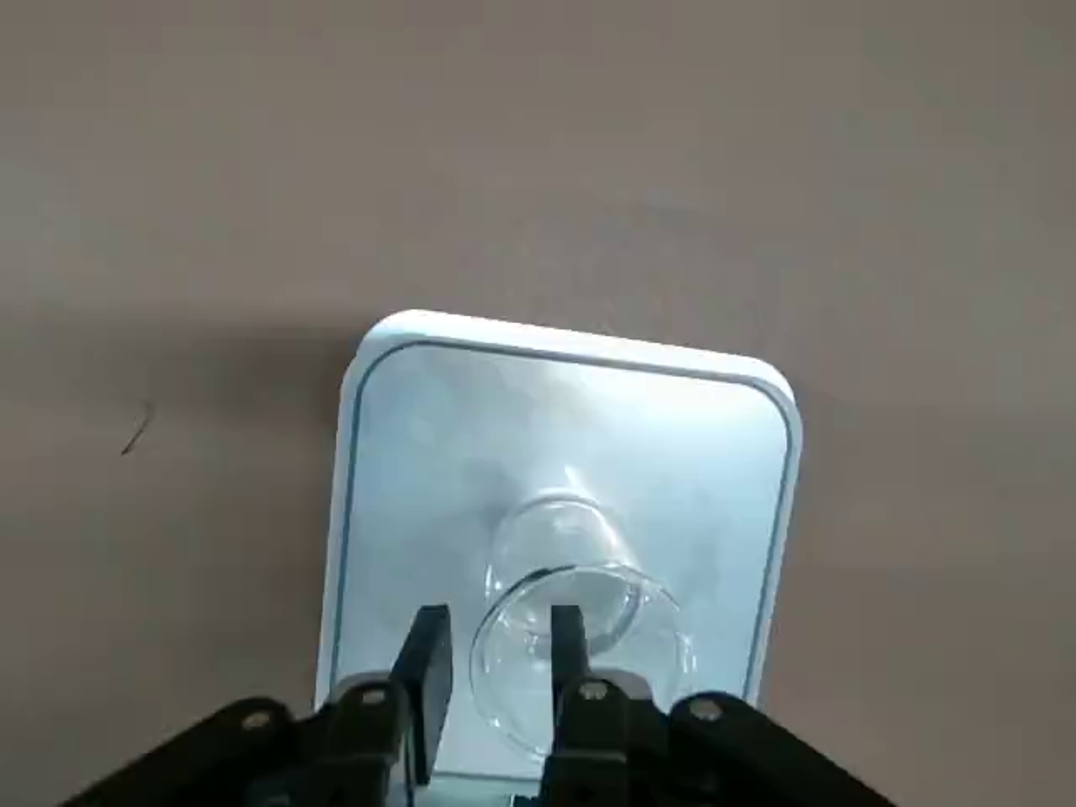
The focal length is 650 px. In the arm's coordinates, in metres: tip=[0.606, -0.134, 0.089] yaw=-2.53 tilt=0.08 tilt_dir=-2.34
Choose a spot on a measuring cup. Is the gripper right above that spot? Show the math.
Measuring cup: pixel (518, 659)
Going straight down, the gripper lands at: (501, 566)
Offset right in the picture ≈ 0.005 m
Offset up in the picture ≈ -0.026 m
Picture right, in the arm's axes = (cos(yaw), sin(yaw)) = (cos(-2.53), sin(-2.53)) = (-0.819, -0.574)
Picture up, in the arm's axes = (-sin(yaw), cos(yaw)) = (0.574, -0.819)
Move = offset right × picture right + offset up × picture up = 0.005 × (-0.819, -0.574) + (-0.026) × (0.574, -0.819) = (-0.019, 0.018) m
Goal = tip + move = (0.606, -0.134) + (-0.019, 0.018) = (0.587, -0.116) m
Length of the move = √((-0.019)² + 0.018²) = 0.026 m
Lined up (within 0.02 m)? 0.026 ≥ 0.02, so no
